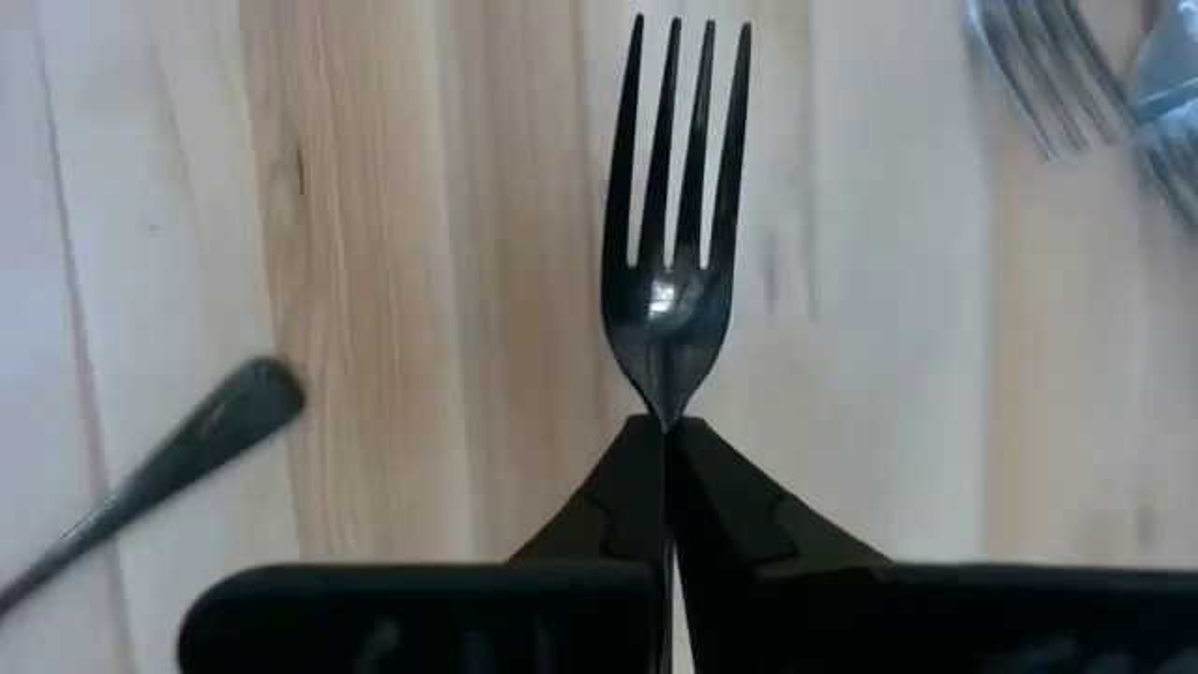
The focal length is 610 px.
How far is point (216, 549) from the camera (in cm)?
14.2
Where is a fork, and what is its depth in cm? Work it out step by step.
Position in the image: (1051, 64)
Opposite edges: (1009, 89), (1096, 44)
Apparent span = √((1096 − 1009)² + (89 − 44)²) = 98 px
Actual span ≈ 2.3 cm
Distance = focal length × actual span / apparent span = 610 × 2.3 / 98 = 14.3 cm
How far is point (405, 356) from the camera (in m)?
0.141
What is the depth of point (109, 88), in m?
0.132
